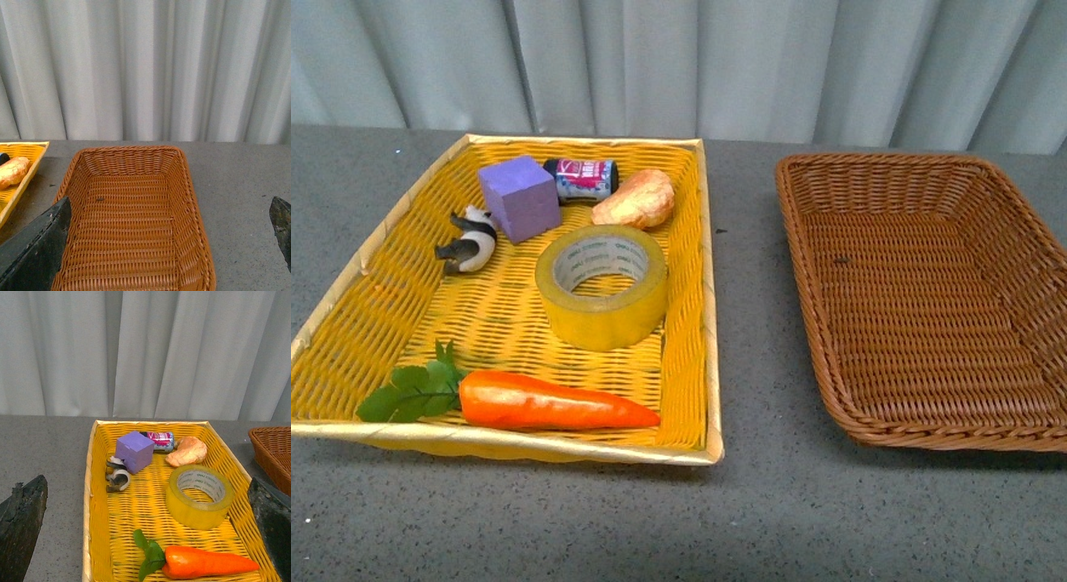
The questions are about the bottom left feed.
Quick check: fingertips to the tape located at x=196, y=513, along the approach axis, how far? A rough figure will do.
about 19 centimetres
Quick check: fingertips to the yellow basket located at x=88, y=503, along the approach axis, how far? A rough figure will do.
about 18 centimetres
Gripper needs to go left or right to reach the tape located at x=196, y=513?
right
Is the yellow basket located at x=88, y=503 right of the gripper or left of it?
left
